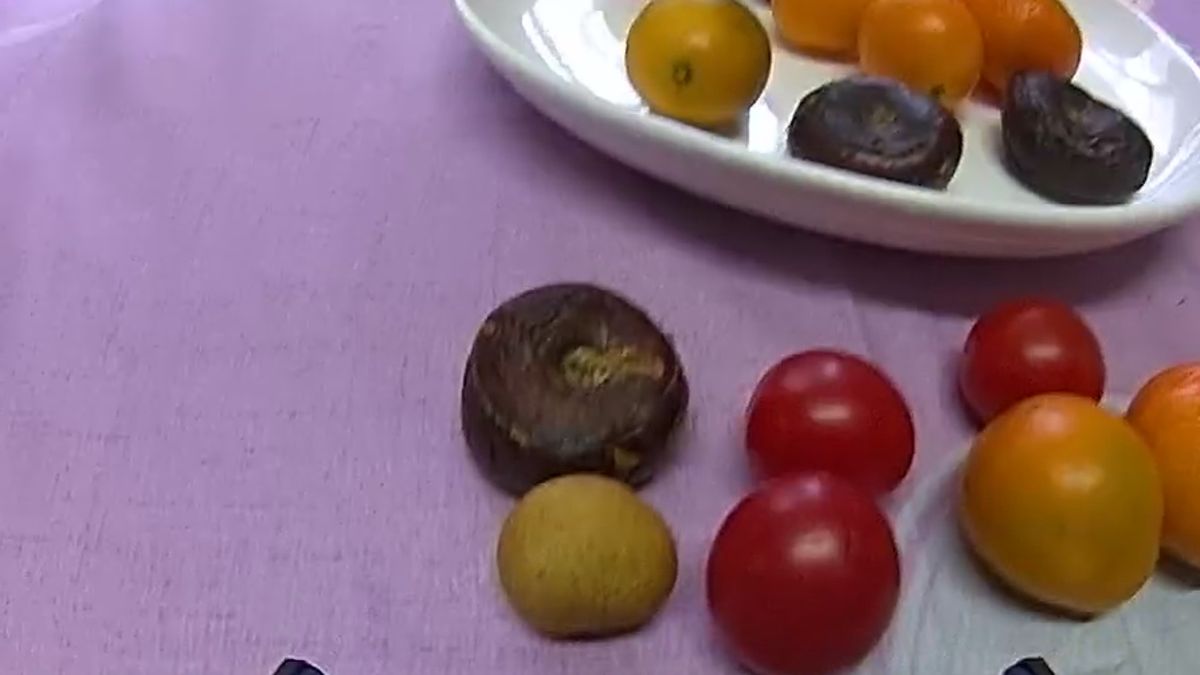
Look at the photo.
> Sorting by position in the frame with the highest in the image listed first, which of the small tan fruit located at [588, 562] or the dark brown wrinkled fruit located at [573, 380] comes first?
the dark brown wrinkled fruit
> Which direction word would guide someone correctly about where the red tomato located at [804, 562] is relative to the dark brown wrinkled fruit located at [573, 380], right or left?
right
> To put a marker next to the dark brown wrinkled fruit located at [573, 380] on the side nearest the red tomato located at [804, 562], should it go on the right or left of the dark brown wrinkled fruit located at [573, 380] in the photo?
right
